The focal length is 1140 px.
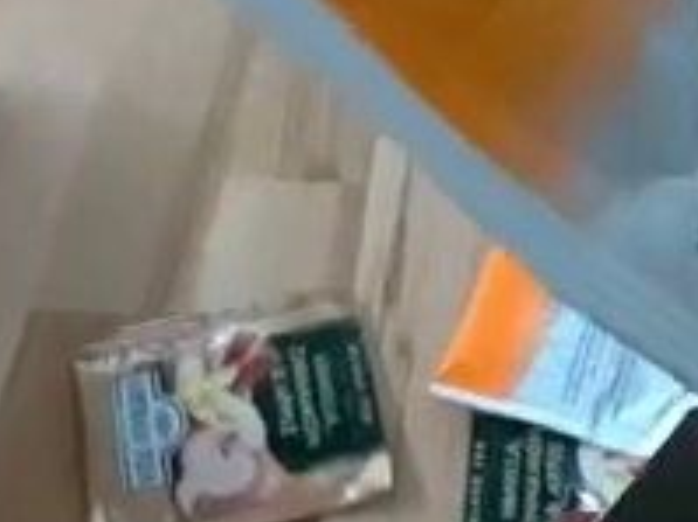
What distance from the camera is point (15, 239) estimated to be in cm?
36.2

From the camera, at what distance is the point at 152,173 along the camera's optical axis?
0.37 m

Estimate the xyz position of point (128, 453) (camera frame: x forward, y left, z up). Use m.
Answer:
(0.315, 0.054, -0.050)

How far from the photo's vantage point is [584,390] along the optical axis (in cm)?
30.4

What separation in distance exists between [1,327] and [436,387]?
0.12 metres

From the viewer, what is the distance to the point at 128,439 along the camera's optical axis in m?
0.32

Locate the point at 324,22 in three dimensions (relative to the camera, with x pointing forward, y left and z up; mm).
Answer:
(72, 1, 14)

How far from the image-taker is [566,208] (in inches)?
3.04

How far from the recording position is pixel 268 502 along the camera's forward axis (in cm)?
30.4

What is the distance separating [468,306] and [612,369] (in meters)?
0.05

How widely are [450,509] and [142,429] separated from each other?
0.08 meters

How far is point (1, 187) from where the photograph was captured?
37.4 centimetres

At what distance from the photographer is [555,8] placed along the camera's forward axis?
0.08 meters

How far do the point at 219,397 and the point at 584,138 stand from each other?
0.25 m

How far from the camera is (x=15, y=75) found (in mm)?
400

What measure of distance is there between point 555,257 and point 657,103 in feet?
0.06

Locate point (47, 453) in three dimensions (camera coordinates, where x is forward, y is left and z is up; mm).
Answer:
(322, 75, -50)
